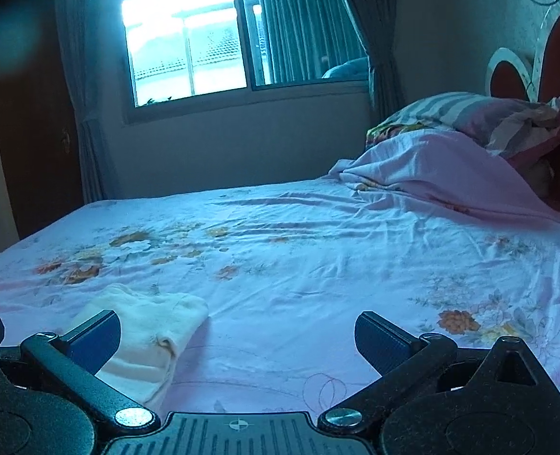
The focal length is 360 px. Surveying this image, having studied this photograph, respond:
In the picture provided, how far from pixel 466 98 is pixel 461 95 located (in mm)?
91

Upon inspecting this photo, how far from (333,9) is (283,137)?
3.355 ft

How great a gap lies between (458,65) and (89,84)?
232.6 cm

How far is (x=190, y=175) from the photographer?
223.3 centimetres

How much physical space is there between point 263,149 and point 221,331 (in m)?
1.799

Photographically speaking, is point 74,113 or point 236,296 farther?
point 74,113

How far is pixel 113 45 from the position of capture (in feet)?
6.731

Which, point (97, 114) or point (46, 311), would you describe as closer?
point (46, 311)

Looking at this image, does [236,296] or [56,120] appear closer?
[236,296]

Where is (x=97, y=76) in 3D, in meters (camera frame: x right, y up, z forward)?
(-1.226, 1.047, 2.071)

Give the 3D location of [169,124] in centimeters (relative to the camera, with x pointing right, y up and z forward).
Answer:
(-70.5, 67.4, 218.2)

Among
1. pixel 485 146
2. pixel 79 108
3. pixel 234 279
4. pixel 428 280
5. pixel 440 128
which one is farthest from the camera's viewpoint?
pixel 79 108

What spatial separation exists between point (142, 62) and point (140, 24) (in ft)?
0.980

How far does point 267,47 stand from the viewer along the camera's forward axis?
223.3 centimetres

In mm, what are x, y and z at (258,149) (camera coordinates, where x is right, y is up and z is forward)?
(-129, 482, 2184)

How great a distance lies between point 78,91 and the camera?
1984 millimetres

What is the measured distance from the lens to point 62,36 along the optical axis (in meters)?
1.852

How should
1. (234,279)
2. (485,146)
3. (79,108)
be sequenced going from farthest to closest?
(79,108), (485,146), (234,279)

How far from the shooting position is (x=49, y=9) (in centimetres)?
190.3

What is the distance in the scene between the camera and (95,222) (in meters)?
1.231

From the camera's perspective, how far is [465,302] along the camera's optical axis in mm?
493

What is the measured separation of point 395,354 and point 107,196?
7.897ft

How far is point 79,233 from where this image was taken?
1119 millimetres
